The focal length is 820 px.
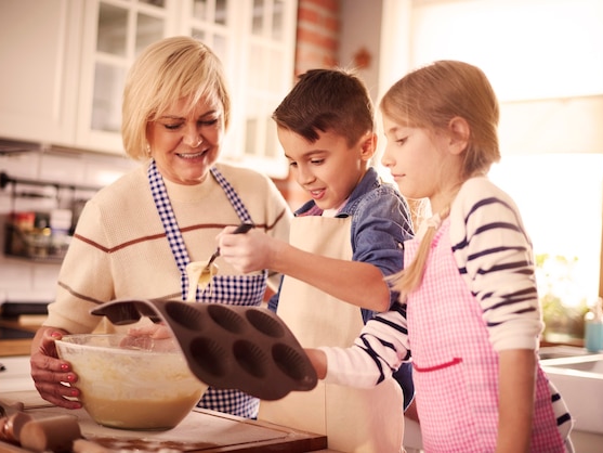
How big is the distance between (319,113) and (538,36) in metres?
2.31

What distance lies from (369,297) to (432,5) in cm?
280

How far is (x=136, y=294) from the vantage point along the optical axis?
1723 mm

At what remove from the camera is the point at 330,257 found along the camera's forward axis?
1454 mm

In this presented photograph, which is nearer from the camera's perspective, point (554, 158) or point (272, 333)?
point (272, 333)

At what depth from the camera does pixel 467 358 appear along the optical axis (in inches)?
45.6

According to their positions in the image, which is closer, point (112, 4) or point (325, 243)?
point (325, 243)

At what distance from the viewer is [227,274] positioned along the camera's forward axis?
1.78 meters

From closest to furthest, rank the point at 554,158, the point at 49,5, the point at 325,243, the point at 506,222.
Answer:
the point at 506,222 → the point at 325,243 → the point at 49,5 → the point at 554,158

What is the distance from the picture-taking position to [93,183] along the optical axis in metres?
3.42

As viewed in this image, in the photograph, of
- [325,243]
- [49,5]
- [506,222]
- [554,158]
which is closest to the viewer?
[506,222]

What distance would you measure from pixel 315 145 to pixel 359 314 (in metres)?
0.31

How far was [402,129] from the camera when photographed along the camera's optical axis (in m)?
1.26

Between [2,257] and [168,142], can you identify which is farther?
[2,257]

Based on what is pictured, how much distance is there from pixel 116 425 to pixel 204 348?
0.31 metres

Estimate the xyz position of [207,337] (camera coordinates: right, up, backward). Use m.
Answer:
(-0.12, -0.15, -1.08)

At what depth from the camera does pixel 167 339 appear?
1447mm

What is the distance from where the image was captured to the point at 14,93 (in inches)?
111

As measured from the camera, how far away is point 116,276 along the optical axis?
1.71 meters

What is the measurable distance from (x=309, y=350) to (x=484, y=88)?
19.3 inches

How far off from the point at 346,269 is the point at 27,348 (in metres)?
1.77

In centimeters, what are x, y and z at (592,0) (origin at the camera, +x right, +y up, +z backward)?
(119, 93, -335)

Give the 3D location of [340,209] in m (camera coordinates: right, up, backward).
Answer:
(0.07, 0.03, -1.52)
